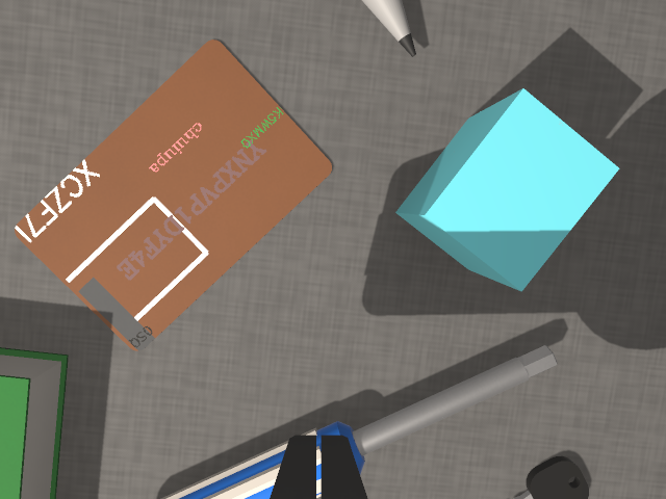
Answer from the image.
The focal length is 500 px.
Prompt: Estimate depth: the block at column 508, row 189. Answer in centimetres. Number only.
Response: 11.8

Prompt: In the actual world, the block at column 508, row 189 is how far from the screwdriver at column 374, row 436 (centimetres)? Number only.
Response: 8.3

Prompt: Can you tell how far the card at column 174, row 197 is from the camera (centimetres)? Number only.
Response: 15.3

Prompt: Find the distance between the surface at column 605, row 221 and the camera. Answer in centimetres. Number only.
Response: 16.1

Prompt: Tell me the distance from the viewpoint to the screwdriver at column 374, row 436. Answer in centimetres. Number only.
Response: 15.1

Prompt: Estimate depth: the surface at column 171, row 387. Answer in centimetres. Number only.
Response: 16.0

